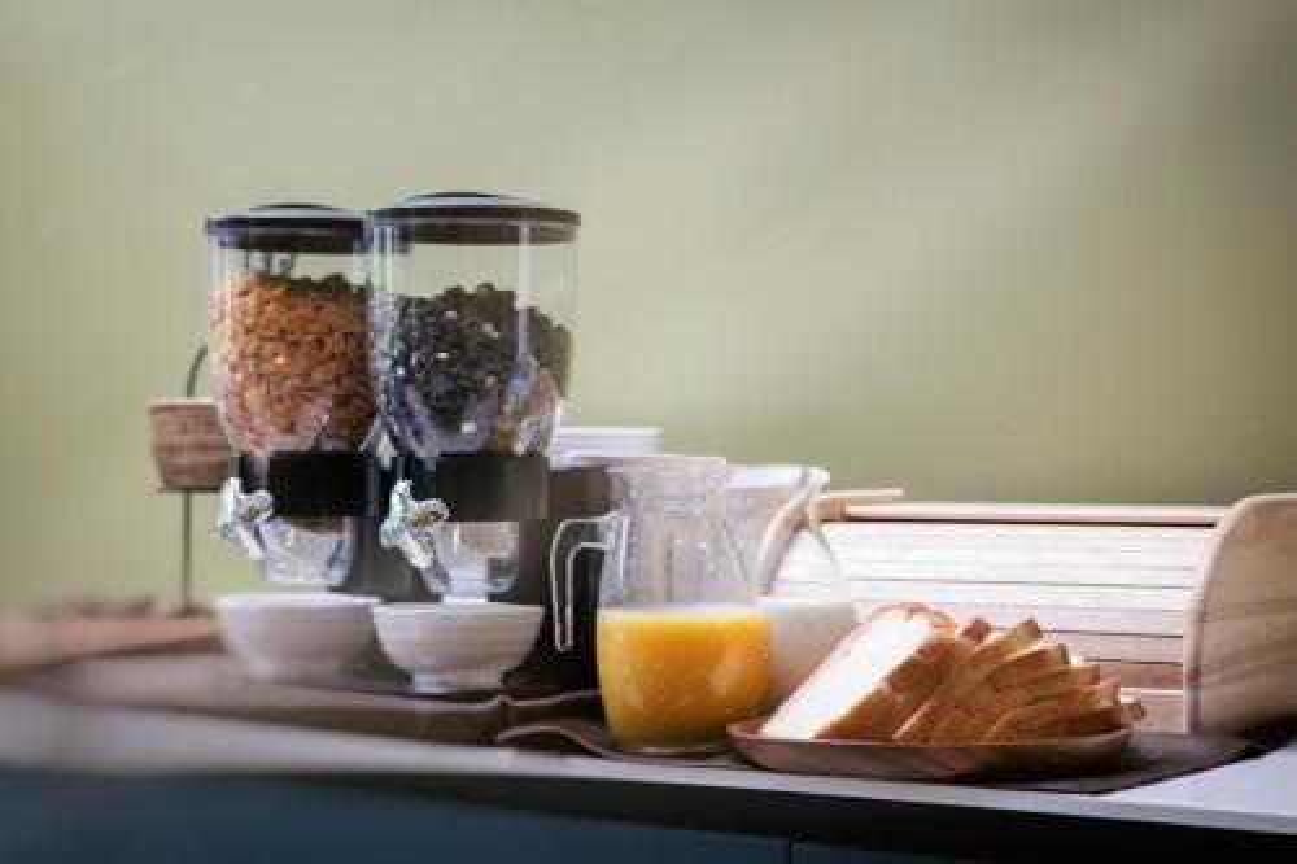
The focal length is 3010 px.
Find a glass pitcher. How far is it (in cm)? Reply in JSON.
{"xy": [667, 611], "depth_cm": 225.0}
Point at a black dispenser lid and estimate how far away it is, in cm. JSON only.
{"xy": [475, 219], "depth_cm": 233.2}
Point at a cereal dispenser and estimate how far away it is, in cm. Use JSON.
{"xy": [478, 400], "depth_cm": 232.7}
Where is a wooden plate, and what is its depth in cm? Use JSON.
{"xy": [927, 758], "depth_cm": 210.6}
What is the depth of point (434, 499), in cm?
232.1
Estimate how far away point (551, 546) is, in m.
2.43
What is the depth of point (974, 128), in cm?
286.1
